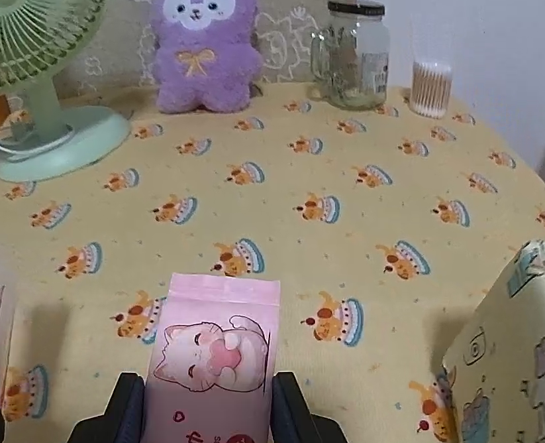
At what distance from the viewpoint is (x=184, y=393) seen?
109mm

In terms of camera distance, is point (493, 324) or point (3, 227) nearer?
point (493, 324)

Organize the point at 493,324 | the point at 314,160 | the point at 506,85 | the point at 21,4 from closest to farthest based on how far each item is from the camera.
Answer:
the point at 493,324 < the point at 21,4 < the point at 314,160 < the point at 506,85

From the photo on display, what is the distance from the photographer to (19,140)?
1.338 ft

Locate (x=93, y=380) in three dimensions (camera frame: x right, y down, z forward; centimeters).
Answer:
(-9.8, 8.7, 19.8)

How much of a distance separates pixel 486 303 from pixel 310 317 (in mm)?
109

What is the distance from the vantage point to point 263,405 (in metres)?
0.108

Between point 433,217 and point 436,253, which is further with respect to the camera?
point 433,217

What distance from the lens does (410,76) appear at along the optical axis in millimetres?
608

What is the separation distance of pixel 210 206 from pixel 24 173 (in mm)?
224

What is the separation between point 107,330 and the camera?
0.744 feet

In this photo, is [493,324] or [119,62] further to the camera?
[119,62]

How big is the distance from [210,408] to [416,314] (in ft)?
0.570

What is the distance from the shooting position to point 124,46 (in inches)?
21.34

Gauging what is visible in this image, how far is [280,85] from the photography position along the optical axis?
1.923 ft

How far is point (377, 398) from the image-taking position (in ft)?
0.640

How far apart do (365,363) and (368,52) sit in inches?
15.38

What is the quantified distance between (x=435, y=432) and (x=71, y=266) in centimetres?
26.3

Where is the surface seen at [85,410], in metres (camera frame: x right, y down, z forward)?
(-0.097, 0.098, 0.182)

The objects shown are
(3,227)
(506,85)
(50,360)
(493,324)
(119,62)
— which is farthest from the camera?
(506,85)

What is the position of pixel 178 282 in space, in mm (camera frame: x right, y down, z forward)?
(-33, 21, 140)

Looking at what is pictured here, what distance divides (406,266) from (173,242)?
0.170m

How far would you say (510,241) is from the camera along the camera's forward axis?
303mm
